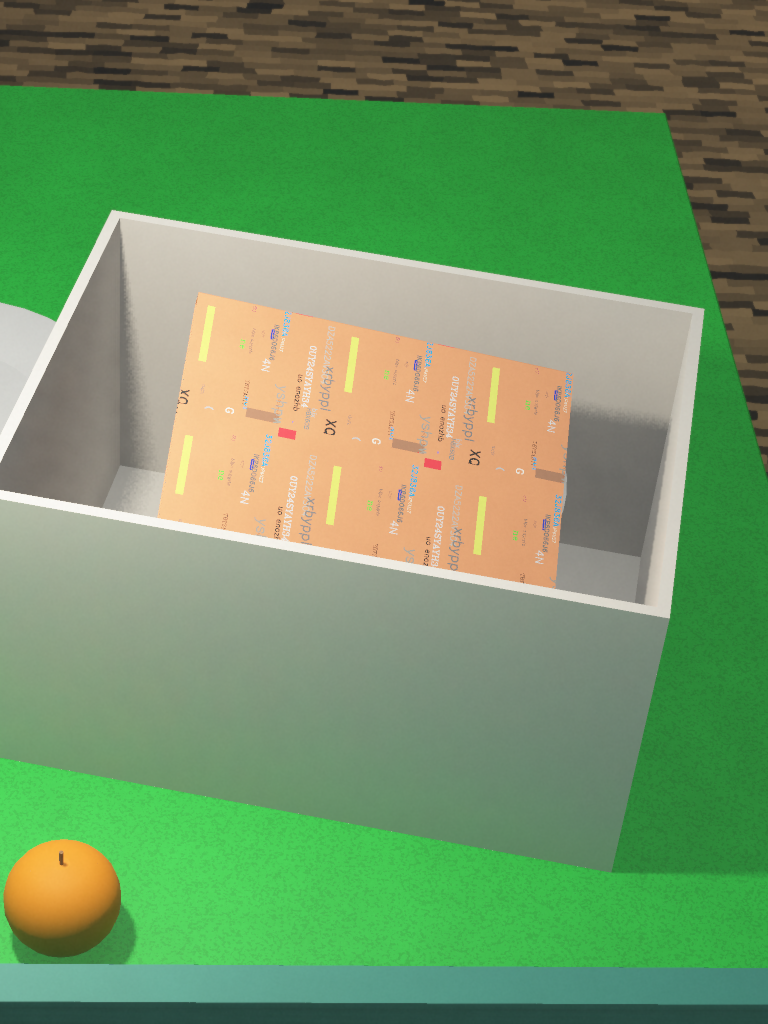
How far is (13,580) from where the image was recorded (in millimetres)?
1282

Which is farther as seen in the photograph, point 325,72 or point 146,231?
point 325,72

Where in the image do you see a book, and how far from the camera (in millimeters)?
(368, 443), 1323 millimeters

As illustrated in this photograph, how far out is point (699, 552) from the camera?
62.51 inches

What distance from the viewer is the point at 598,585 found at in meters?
1.548

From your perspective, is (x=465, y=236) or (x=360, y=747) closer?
(x=360, y=747)

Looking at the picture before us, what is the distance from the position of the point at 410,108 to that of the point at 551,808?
2.914 feet

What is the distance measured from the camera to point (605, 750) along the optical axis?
4.224 ft

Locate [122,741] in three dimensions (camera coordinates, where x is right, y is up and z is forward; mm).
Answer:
(-162, -142, 1357)

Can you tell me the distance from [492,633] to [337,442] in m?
0.162

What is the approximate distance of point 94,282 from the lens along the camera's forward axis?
1.422 m

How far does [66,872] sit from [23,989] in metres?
0.294

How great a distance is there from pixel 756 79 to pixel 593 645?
8.328 ft

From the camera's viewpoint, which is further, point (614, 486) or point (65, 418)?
point (614, 486)

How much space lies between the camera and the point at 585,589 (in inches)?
60.77

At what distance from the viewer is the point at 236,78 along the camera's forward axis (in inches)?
136.59

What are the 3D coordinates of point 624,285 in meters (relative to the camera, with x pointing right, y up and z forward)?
(0.201, 0.190, 1.833)

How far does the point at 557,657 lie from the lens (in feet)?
4.087
